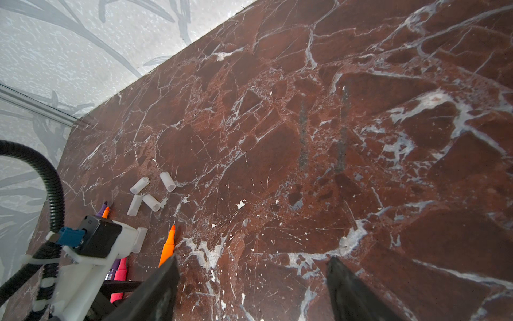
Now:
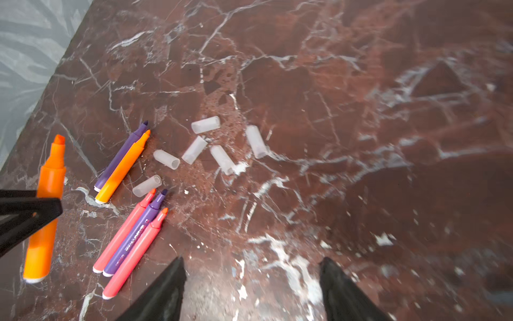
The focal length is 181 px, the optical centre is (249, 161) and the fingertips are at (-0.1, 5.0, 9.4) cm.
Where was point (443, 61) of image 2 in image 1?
[249, 89]
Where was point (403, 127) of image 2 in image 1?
[238, 134]
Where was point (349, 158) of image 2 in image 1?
[217, 165]
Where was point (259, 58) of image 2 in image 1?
[165, 129]
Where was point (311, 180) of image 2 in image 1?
[200, 189]
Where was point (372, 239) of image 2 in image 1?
[235, 207]
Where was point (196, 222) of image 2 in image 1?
[143, 254]
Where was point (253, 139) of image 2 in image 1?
[165, 180]
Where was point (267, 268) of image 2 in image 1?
[186, 260]
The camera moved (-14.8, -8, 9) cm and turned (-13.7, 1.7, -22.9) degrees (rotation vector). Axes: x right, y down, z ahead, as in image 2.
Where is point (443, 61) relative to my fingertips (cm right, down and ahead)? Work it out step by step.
Same point in image 1: (249, 89)
Lens distortion: small
Without the rotation = (249, 89) rotated by (13.7, -1.7, 22.9) degrees = (284, 40)
Shift in x = 284 - 443 = -159 px
Pixels from centre = 284 - 249 = 35 px
Depth = (focal length * move right - pixels from centre * move ahead) / shift = (181 * (-14.8) - 35 * 9) / (-159) = (-2678.8 - 315) / (-159) = -2993.8 / (-159) = 18.8 cm
Right of the camera: about 20.3 cm
Down from the camera: about -9.7 cm
From the fingertips = (right, down, depth) - fingertips = (20.3, -9.7, 18.8) - (-0.1, 5.0, 9.4) = (20.4, -14.7, 9.4) cm
Is that point where the fingertips would close? no
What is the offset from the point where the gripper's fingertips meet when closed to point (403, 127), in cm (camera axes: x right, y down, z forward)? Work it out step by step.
Same point in image 1: (238, 134)
Lens distortion: small
Without the rotation = (238, 134) rotated by (13.7, -1.7, 22.9) degrees = (253, 85)
Shift in x = 253 - 403 = -150 px
Pixels from centre = 253 - 249 = 4 px
Depth = (focal length * move right - pixels from centre * move ahead) / shift = (181 * (-14.8) - 4 * 9) / (-150) = (-2678.8 - 36) / (-150) = -2714.8 / (-150) = 18.1 cm
Right of the camera: about 15.4 cm
Down from the camera: about -3.2 cm
From the fingertips = (right, down, depth) - fingertips = (15.4, -3.2, 18.1) - (-0.1, 5.0, 9.4) = (15.5, -8.2, 8.7) cm
Is that point where the fingertips would close? no
